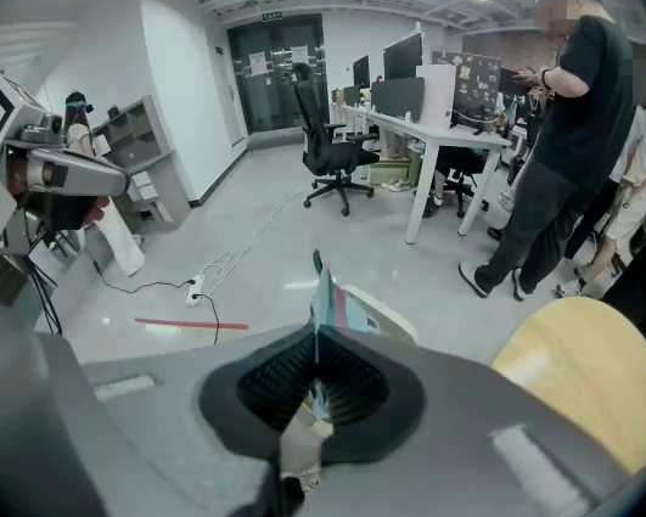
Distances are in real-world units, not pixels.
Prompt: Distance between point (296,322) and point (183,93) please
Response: 2.63 meters

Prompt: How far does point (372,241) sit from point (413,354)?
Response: 1.27 meters

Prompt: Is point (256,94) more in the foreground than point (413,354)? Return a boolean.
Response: False

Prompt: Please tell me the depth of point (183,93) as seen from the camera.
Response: 1.26 meters

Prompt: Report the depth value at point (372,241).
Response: 1.29 meters

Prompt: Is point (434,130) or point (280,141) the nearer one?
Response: Point (434,130)

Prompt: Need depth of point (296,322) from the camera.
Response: 0.94 meters

